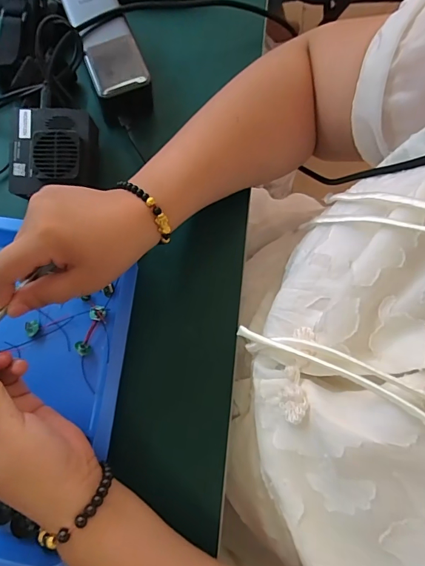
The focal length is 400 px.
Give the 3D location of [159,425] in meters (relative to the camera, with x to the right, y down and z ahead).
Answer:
(-0.050, 0.122, 0.342)

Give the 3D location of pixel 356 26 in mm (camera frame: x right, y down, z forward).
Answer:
(117, -218, 354)

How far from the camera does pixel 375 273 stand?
250 millimetres

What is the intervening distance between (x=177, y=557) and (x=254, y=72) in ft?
1.28

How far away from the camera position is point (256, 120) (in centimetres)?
33.3

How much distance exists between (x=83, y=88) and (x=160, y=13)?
108 millimetres

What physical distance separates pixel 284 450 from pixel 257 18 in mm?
409

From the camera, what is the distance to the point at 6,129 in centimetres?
39.8

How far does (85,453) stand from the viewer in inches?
10.93

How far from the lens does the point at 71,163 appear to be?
1.067ft

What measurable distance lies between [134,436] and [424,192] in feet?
0.89

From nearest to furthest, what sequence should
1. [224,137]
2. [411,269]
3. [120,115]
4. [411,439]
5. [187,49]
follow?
1. [411,439]
2. [411,269]
3. [224,137]
4. [120,115]
5. [187,49]

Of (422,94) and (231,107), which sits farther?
(231,107)

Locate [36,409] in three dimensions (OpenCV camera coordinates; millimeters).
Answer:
(-136, 96, 288)

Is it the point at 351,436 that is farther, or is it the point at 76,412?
the point at 76,412

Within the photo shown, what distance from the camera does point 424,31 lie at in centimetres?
27.2

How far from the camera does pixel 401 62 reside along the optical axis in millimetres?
285

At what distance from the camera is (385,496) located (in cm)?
23.1

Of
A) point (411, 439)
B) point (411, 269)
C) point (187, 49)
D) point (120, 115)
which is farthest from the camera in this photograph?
point (187, 49)

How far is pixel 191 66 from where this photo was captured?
0.44 m

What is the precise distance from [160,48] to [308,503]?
16.95 inches

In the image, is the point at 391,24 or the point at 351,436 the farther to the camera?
the point at 391,24

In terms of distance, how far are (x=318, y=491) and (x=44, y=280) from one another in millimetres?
220
